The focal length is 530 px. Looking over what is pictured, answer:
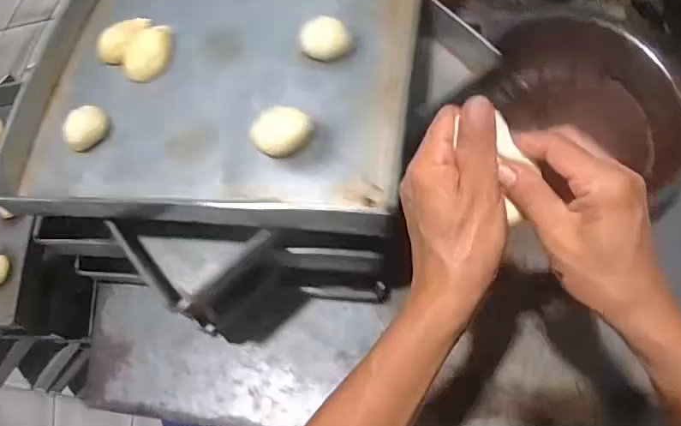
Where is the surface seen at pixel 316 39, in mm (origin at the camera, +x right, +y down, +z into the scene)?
(-35, -195, 572)

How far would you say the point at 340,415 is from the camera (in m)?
0.318

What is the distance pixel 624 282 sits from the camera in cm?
27.1

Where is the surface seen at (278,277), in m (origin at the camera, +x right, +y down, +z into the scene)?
(-0.078, 0.078, 0.655)

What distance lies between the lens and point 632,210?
0.272 m

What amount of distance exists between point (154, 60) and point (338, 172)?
0.273m

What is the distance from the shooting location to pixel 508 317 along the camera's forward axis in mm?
692

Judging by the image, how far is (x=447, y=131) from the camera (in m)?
0.330

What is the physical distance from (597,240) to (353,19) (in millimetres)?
419

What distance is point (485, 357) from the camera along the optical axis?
67.8 cm

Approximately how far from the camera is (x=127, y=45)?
1.935ft

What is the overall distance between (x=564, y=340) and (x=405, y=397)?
1.504ft

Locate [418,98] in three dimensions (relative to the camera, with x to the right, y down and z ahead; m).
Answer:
(0.090, -0.142, 0.636)

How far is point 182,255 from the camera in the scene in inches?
22.04

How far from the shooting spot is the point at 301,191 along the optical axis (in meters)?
0.519
